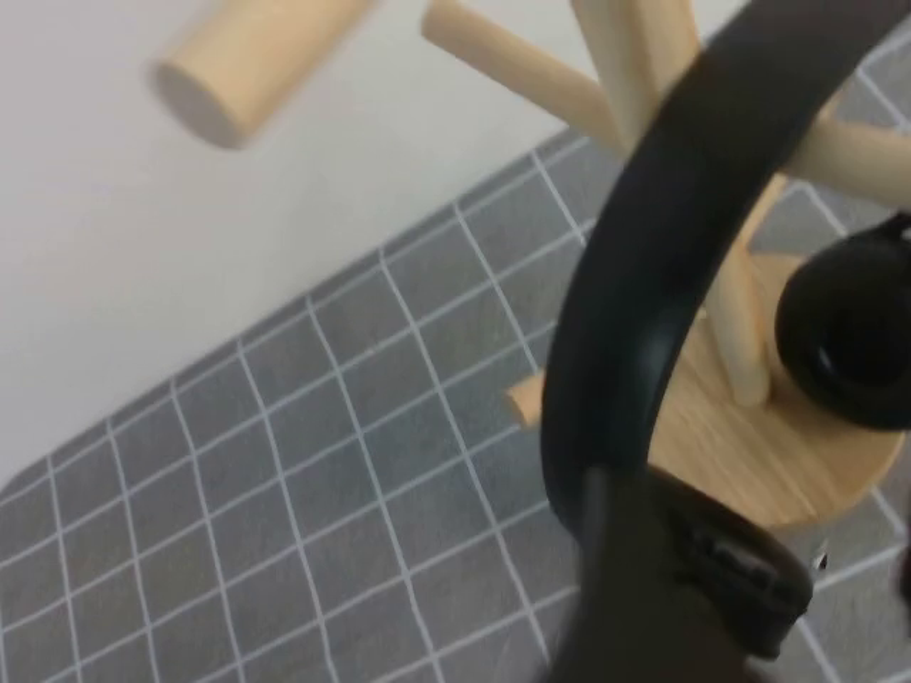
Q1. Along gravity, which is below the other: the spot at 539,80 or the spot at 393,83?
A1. The one that's lower is the spot at 393,83.

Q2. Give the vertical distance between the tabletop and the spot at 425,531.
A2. The spot at 425,531 is 0.0 centimetres above the tabletop.

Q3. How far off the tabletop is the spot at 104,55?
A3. Measured up from the tabletop, the spot at 104,55 is at 18.5 centimetres.

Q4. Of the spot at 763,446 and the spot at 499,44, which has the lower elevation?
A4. Of the spot at 763,446 and the spot at 499,44, the spot at 763,446 is lower.

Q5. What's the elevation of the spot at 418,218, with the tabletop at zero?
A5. Measured up from the tabletop, the spot at 418,218 is at 0.0 centimetres.

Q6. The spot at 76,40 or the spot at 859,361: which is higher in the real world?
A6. The one that's higher is the spot at 76,40.

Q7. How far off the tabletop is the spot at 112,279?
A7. Relative to the tabletop, the height of the spot at 112,279 is 8.9 centimetres.

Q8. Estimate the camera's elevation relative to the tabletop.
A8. The lens's height over the tabletop is 36.5 centimetres.

